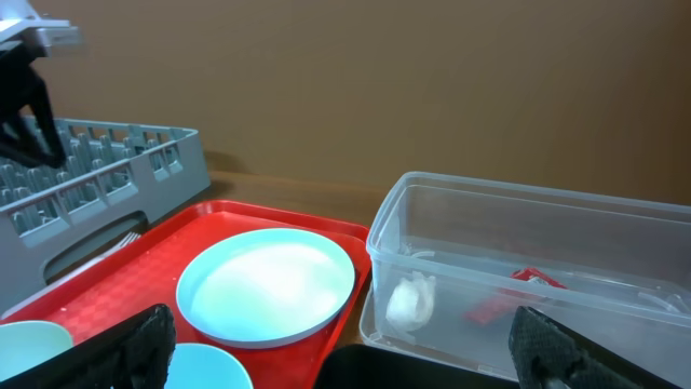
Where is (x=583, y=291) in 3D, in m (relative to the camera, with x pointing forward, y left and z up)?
(0.374, -0.260, -0.106)

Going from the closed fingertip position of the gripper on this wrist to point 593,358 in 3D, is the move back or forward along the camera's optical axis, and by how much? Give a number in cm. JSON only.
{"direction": "back", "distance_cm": 2.9}

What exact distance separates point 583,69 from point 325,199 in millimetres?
417

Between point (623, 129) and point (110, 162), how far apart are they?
0.853 meters

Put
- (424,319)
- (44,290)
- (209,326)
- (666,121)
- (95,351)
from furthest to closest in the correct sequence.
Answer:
(666,121) > (44,290) > (209,326) > (424,319) > (95,351)

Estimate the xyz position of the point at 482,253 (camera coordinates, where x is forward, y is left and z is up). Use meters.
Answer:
(0.425, -0.170, -0.073)

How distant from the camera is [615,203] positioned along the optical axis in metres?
0.351

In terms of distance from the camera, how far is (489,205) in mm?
397

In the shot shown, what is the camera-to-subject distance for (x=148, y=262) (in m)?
0.424

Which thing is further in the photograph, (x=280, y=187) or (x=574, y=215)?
(x=280, y=187)

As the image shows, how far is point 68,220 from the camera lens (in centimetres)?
40.5

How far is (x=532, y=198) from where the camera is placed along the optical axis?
14.94 inches

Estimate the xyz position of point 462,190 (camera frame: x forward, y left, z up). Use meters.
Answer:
(0.399, -0.137, 0.003)

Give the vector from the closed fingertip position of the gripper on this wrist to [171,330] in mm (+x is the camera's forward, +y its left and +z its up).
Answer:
(0, 47, -2)

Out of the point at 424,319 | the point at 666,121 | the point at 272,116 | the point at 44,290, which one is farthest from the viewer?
the point at 272,116

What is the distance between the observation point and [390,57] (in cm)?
54.1

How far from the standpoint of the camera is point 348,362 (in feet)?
0.851

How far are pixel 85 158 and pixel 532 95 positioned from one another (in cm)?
78.5

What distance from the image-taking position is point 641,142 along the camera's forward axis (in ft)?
1.611

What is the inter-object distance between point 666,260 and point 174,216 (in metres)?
0.589

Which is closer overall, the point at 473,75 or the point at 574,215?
the point at 574,215

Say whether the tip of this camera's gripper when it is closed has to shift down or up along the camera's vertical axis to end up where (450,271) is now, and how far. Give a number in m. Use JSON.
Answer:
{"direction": "down", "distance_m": 0.022}

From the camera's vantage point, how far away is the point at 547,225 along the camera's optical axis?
38.3 cm

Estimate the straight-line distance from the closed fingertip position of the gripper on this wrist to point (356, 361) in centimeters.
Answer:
18.9

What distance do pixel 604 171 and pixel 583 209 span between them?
0.218 metres

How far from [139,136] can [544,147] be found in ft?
2.262

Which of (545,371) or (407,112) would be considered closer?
(545,371)
